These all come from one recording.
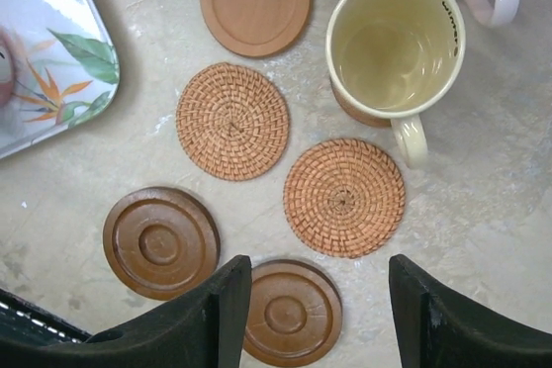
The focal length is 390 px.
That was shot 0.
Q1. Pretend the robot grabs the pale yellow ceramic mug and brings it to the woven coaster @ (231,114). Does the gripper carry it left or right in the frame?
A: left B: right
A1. A

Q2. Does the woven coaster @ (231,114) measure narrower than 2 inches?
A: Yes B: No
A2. B

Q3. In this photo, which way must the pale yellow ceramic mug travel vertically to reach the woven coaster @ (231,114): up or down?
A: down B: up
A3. A

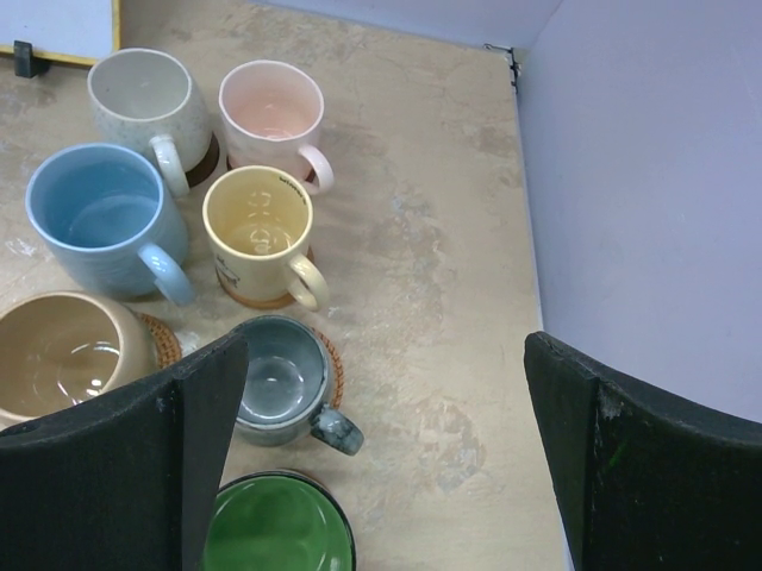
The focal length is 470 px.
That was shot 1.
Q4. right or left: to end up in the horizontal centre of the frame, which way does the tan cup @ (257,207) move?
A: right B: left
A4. A

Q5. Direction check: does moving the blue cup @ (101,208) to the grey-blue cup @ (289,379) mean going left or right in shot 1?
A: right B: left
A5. A

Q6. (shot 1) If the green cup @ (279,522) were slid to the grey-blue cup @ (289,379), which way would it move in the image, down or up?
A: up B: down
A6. A

